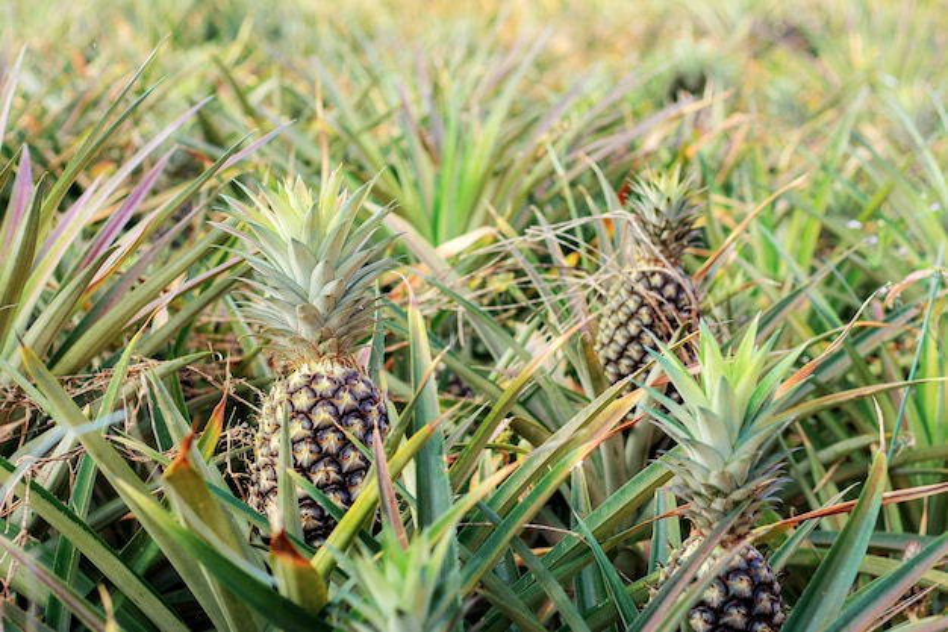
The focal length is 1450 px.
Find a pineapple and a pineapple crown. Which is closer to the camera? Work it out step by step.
Pineapple: pixel (314, 340), depth: about 124.2 cm
Pineapple crown: pixel (724, 425), depth: about 109.0 cm
Compare the depths: 109.0 < 124.2
Closer: pineapple crown
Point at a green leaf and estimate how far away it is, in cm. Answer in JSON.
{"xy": [841, 560], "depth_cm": 112.2}
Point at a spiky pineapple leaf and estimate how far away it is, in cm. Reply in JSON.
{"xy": [297, 576], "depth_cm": 102.4}
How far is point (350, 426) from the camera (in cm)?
122.4
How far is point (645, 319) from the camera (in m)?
1.528
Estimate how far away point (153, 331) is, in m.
1.480
